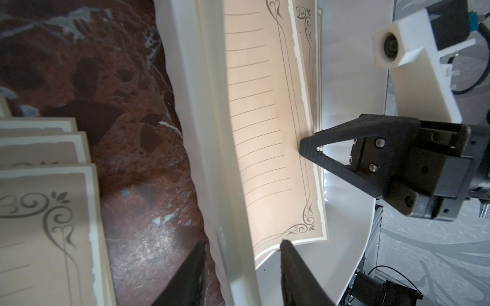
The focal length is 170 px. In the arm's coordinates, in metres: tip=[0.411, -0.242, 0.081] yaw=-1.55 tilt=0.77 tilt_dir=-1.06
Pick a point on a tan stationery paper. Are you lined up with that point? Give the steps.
Tan stationery paper: at (269, 107)
Where the gripper would land if lowered straight down: (193, 207)
Gap right in the picture ≈ 0.083 m
Gap up in the picture ≈ 0.081 m
Picture right, in the arm's axes = (cos(yaw), sin(yaw)) = (cos(-1.55), sin(-1.55)) = (0.021, -1.000)
Picture up, in the arm's axes = (-sin(yaw), cos(yaw)) = (1.000, 0.021)
Move = gap right · picture right + gap up · picture up = 0.083 · (0.021, -1.000) + 0.081 · (1.000, 0.021) = (0.083, -0.081) m
Target = tip + move = (0.411, -0.242) + (0.083, -0.081) = (0.494, -0.323) m
Length of the move = √(0.083² + (-0.081)²) = 0.116 m
Lined up (within 0.02 m)? 0.116 ≥ 0.02, so no
